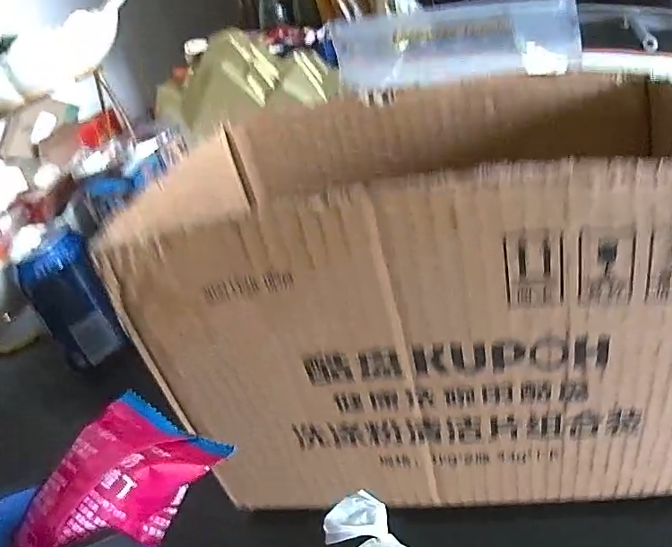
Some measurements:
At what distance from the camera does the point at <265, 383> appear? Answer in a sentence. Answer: The point at <265, 383> is at a depth of 0.20 m.
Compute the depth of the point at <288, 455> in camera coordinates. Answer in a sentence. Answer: The camera is separated from the point at <288, 455> by 0.22 m.
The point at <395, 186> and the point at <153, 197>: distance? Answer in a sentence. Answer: The estimated distance from the point at <153, 197> to the point at <395, 186> is 0.12 m.
